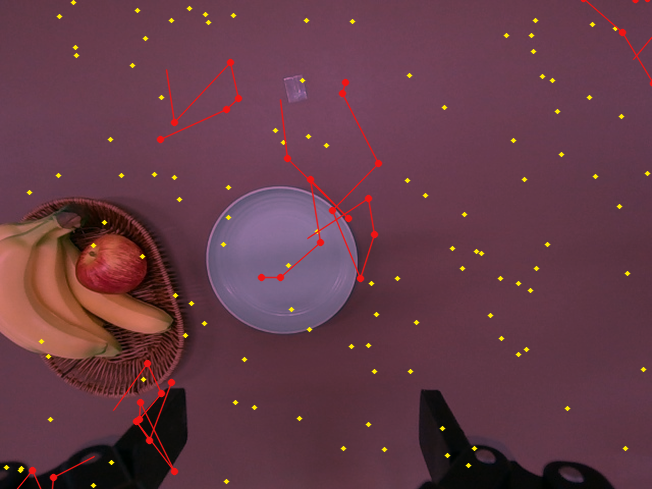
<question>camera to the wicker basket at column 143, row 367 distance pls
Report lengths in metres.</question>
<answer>0.555 m.</answer>
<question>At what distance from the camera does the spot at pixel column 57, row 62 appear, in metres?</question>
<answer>0.488 m.</answer>
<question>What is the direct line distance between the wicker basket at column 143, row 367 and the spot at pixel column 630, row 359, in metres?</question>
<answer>0.702 m.</answer>
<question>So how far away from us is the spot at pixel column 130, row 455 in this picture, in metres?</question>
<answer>0.112 m.</answer>
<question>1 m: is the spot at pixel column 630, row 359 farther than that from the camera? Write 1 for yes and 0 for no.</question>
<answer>0</answer>
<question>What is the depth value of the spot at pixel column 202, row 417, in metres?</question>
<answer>0.590 m.</answer>
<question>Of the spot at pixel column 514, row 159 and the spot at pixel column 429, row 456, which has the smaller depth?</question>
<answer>The spot at pixel column 429, row 456.</answer>
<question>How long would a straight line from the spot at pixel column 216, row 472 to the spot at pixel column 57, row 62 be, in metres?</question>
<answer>0.617 m.</answer>
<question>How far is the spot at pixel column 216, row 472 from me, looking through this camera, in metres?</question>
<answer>0.611 m.</answer>
